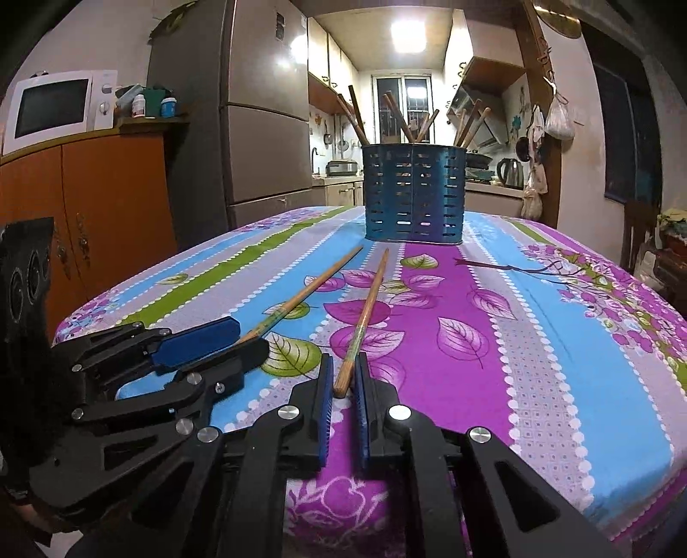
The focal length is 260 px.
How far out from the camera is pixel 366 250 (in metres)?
0.337

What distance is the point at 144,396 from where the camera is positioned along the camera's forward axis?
7.8 cm

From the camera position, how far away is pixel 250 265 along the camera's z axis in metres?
0.304

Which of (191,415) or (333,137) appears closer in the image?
(191,415)

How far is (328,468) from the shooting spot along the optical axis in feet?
0.270

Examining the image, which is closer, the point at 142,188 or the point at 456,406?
the point at 456,406

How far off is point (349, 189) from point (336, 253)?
6.383ft

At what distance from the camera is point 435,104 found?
2.657 meters

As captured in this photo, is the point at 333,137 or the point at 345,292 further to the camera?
the point at 333,137

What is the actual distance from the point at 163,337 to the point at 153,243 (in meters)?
0.842

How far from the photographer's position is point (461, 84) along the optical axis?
1.462 metres

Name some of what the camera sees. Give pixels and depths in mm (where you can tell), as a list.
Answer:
- microwave [56, 107]
- orange cabinet [86, 206]
- fridge [258, 129]: 787 mm

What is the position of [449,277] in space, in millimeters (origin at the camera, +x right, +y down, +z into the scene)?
(103, -14, 241)

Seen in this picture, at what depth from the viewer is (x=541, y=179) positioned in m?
1.024

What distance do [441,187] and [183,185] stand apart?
3.094 ft

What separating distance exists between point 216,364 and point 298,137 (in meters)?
1.189

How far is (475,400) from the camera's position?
10.6cm

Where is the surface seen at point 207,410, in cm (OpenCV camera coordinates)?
(-5.7, 5.0, 9.3)
